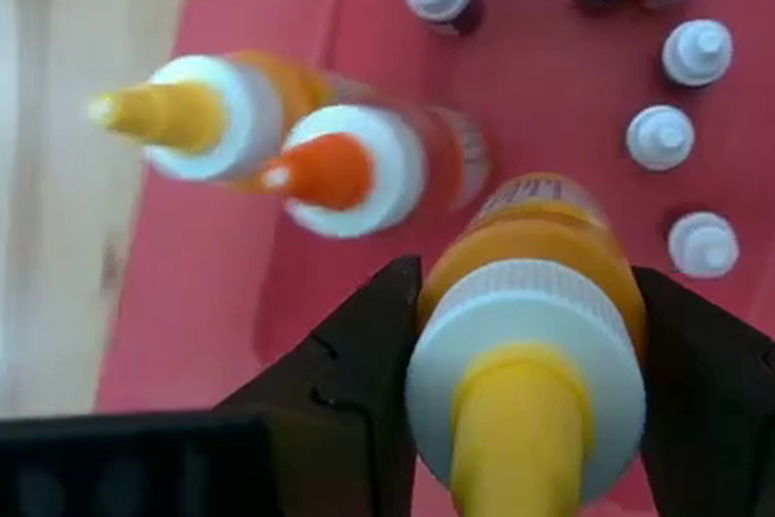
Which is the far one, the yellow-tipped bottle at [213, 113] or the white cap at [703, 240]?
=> white cap
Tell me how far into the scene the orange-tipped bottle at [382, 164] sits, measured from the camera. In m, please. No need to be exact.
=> 0.13
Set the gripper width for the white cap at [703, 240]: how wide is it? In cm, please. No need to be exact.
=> 2
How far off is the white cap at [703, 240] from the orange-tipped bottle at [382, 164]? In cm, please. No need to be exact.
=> 9
